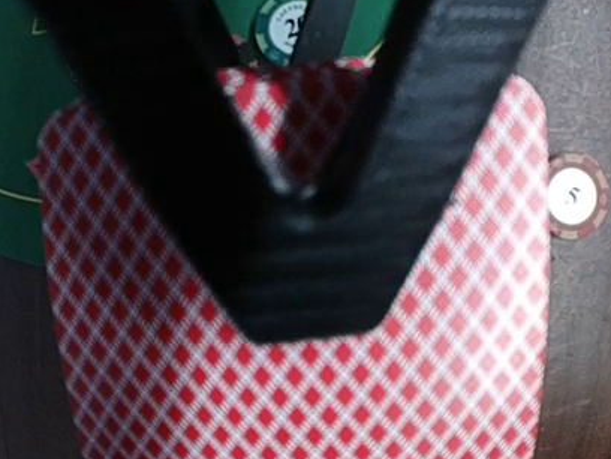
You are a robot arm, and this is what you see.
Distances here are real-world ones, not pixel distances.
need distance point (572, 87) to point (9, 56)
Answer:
30.7 cm
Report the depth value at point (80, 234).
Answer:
5.8 cm
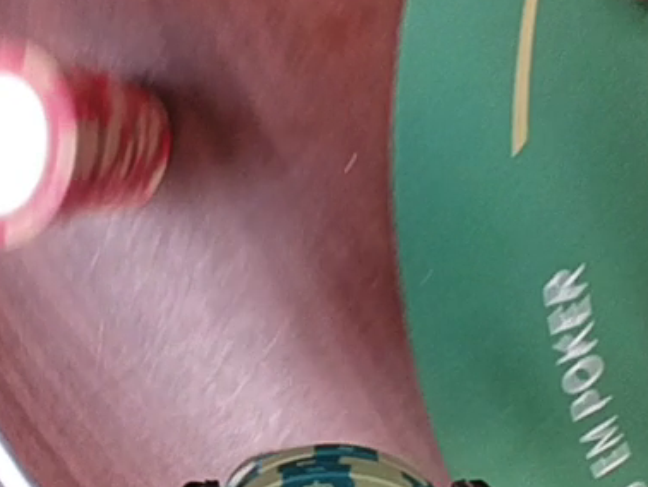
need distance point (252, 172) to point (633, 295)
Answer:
11.9 cm
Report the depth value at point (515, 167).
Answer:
15.7 cm
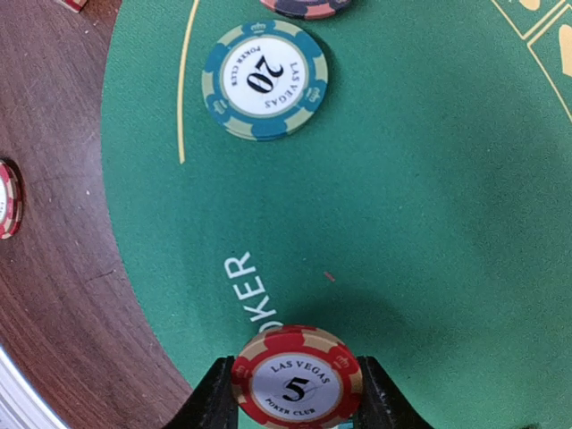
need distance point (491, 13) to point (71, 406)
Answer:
30.0 cm
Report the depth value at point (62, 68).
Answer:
10.0 cm
